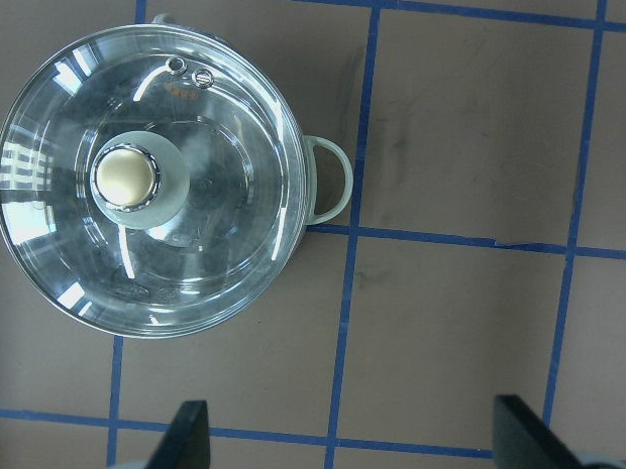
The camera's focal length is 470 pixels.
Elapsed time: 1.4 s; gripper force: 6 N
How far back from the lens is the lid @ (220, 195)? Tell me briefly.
About 0.410 m.

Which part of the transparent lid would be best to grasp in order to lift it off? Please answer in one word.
Knob

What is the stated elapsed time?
1.4 s

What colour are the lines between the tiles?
Dark blue

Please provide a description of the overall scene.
A round pot with a transparent lid stands on a tiled surface with dark blue lines between the tiles. The lid has a pale round knob, and a looped handle extends from the side of the pot. Dark, blurred parts, likely belonging to the gripper, are visible along the bottom edge.

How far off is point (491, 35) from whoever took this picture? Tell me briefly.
Looks like 0.484 m.

